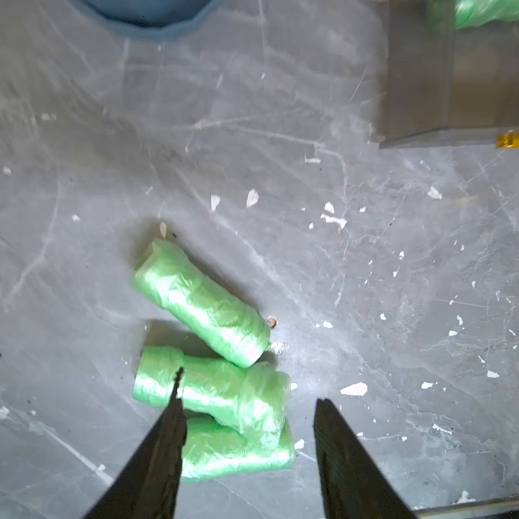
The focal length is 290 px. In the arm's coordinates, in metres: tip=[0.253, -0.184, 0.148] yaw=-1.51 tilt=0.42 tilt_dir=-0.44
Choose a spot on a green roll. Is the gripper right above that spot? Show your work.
Green roll: pixel (222, 319)
Spot straight below the gripper: (213, 313)
Gap right in the image ~ 0.007 m
Gap up in the image ~ -0.004 m
Image right, in the arm's axes = (cos(yaw), sin(yaw)) = (cos(-1.51), sin(-1.51)) = (0.061, -0.998)
Image up, in the arm's axes = (-sin(yaw), cos(yaw)) = (0.998, 0.061)
Move = gap right * image right + gap up * image up = 0.007 * (0.061, -0.998) + (-0.004) * (0.998, 0.061) = (-0.004, -0.007) m
Goal = tip + move = (0.253, -0.184) + (-0.004, -0.007) = (0.249, -0.191) m
Distance to move = sqrt((-0.004)**2 + (-0.007)**2) = 0.008 m
Lined up (within 0.02 m)? 0.008 < 0.02, so yes
